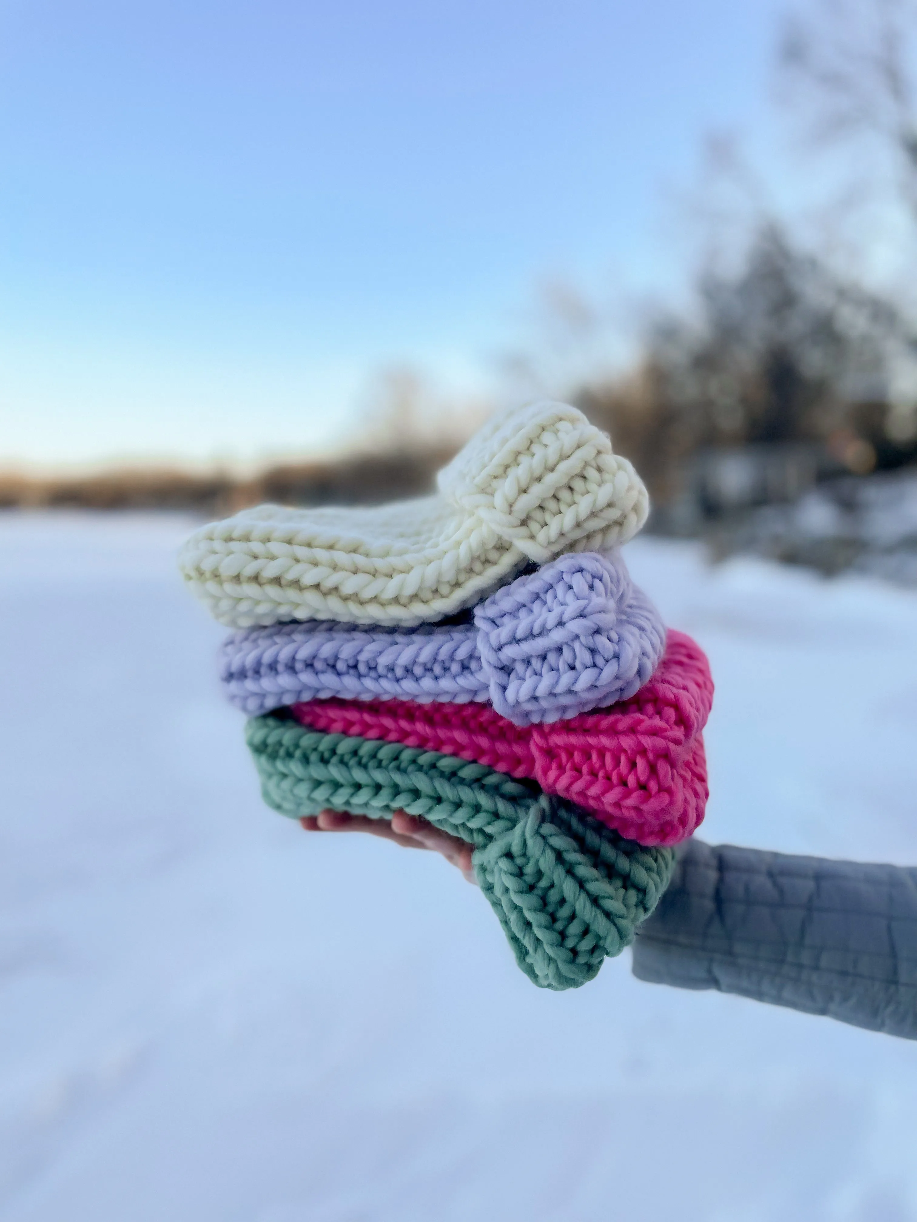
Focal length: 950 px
1. The stack of knit hats at pixel [479, 677] width? In inches, please. Round it. Just the number.
11
